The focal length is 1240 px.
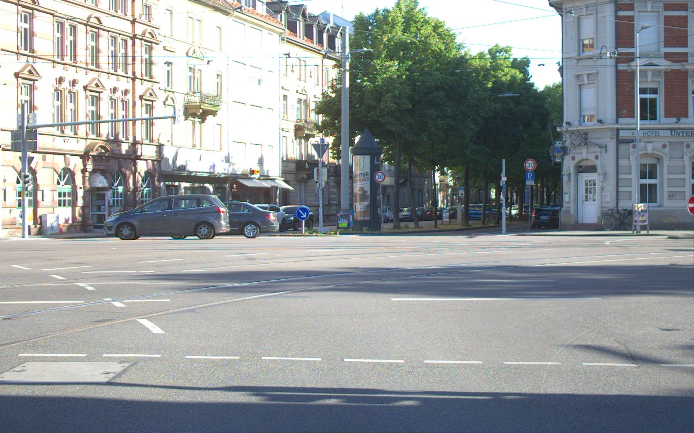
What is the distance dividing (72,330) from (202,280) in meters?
7.33

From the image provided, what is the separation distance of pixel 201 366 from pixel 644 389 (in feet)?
11.9

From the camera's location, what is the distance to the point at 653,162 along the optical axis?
57917 millimetres

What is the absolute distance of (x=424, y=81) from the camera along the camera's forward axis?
68954 mm

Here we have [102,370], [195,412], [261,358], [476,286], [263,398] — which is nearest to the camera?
[195,412]

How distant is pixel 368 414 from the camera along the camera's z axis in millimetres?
8308

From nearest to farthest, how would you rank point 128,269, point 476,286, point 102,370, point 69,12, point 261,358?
point 102,370 < point 261,358 < point 476,286 < point 128,269 < point 69,12

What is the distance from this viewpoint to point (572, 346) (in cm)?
1218

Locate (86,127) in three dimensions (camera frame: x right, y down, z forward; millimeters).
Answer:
(-14001, -4556, 67116)

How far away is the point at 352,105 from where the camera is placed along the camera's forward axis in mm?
68134

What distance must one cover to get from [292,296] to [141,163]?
187 ft

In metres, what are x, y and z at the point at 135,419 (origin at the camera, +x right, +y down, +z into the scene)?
(-1.37, 1.34, 8.07)

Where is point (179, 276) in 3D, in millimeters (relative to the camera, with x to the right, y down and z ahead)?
(-2812, 1088, 21105)

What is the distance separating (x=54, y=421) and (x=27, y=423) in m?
0.17

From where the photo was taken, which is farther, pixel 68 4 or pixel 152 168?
pixel 152 168

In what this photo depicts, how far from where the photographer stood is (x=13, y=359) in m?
10.7

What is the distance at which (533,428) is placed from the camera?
8.13m

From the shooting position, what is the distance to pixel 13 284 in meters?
19.7

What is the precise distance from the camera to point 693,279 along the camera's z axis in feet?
69.6

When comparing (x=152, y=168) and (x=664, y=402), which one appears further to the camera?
(x=152, y=168)

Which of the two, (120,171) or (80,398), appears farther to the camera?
(120,171)

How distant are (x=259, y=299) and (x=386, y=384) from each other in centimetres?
722

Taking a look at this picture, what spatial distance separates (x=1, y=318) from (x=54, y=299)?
2.42m
